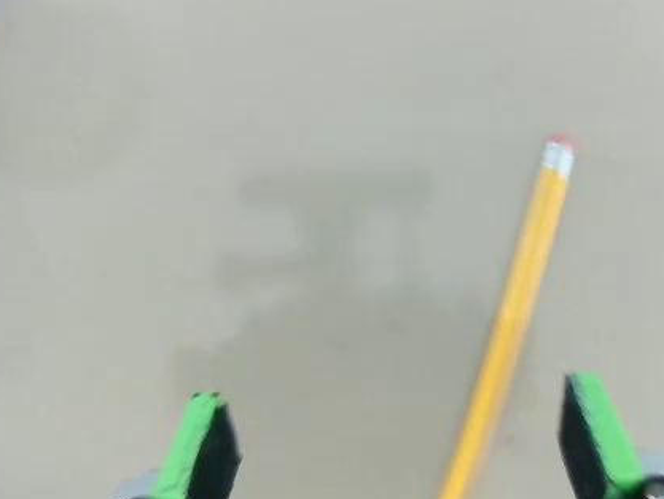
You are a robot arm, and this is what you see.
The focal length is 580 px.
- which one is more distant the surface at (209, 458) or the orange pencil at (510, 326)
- the orange pencil at (510, 326)
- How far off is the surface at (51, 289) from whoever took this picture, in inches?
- approximately 9.5 inches
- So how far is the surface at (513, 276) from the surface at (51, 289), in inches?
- approximately 8.4 inches
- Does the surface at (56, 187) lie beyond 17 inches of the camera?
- no
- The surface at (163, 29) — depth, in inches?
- approximately 9.6 inches
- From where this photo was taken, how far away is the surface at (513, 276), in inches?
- approximately 10.2 inches
